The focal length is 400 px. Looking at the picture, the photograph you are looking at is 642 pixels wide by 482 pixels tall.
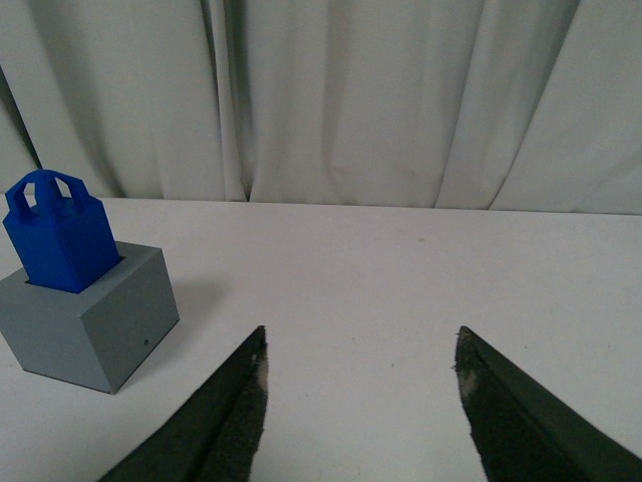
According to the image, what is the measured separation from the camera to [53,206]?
256mm

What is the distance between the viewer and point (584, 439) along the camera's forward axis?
6.4 centimetres

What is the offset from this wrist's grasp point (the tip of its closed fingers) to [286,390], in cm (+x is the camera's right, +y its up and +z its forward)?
(-3.5, -9.0, 21.0)

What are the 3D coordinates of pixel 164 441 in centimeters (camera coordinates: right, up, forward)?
(-2.5, -3.1, 6.2)

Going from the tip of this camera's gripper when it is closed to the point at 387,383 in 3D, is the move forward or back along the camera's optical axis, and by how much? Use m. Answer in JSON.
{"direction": "forward", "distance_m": 0.214}

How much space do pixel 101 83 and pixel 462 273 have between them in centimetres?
51.0

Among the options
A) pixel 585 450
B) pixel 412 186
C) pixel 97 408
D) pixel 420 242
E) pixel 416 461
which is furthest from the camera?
pixel 412 186

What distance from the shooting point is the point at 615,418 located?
0.285 meters

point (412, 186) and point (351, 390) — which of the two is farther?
point (412, 186)

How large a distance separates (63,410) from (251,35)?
0.413 metres

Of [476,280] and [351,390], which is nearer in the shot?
[351,390]

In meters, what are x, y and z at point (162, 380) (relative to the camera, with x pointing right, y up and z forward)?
(-0.128, -0.108, 0.319)

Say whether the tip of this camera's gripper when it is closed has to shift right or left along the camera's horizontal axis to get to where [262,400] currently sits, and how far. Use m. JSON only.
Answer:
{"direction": "left", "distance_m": 0.022}

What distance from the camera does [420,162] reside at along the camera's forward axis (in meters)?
0.532

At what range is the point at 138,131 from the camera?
0.554 m

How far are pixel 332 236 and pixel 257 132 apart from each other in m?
0.171

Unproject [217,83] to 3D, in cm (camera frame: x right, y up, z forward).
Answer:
(-12.9, 20.1, 49.2)

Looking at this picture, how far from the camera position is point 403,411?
0.292 metres

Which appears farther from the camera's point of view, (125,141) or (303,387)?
(125,141)

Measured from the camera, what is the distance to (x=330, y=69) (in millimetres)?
471

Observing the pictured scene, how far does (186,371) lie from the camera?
0.328 metres

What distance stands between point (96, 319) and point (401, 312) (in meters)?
0.260

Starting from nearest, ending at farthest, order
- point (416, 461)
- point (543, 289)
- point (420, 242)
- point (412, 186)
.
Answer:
point (416, 461), point (543, 289), point (420, 242), point (412, 186)

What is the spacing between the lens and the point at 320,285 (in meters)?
0.427

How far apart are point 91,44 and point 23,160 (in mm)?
227

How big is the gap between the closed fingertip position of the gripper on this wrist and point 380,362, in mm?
248

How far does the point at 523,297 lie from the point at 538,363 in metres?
0.090
